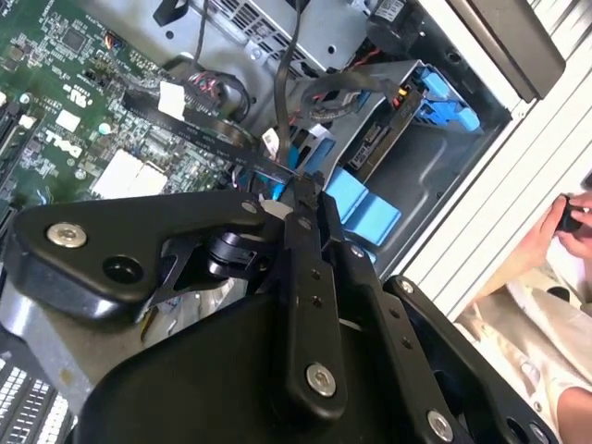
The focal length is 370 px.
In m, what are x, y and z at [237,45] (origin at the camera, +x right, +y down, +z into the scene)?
(-0.048, -0.146, 0.302)

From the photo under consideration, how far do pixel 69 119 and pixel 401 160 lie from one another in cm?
25.5

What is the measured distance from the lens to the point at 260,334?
78 millimetres

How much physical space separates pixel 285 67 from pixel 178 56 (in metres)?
0.112

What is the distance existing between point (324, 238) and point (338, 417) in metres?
0.076

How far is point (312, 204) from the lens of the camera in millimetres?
144

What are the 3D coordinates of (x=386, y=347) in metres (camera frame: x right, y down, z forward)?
(0.020, 0.027, 0.079)

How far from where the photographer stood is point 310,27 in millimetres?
229

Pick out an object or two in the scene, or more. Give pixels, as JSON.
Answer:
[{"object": "black wire", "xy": [199, 129]}]

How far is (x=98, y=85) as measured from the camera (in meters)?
0.272

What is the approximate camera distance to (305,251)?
0.360 feet

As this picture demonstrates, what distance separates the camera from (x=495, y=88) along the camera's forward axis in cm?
20.3

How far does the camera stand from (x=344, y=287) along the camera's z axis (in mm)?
108

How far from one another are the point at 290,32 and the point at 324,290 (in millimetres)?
192

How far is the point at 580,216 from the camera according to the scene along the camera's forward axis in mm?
596

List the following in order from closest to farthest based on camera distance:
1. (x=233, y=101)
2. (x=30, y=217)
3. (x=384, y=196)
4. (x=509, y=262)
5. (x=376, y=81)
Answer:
(x=30, y=217) → (x=376, y=81) → (x=384, y=196) → (x=233, y=101) → (x=509, y=262)

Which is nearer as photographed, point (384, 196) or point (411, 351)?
point (411, 351)

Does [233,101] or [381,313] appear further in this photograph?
[233,101]
